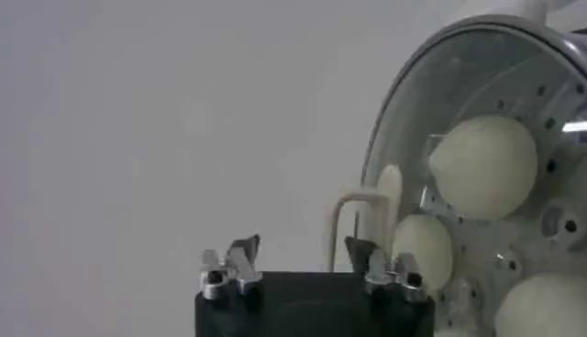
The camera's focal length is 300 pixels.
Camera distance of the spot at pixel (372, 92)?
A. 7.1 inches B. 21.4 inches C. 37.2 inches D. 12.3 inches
B
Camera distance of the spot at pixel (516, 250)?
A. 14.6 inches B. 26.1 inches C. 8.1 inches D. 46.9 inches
C
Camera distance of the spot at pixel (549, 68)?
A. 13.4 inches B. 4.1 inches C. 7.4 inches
C
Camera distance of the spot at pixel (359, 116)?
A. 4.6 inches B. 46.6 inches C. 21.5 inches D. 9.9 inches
C
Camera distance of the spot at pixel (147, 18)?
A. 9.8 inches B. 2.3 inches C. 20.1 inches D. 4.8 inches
C
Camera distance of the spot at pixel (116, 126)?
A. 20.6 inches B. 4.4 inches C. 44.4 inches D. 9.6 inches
A
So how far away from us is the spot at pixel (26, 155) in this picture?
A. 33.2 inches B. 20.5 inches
B
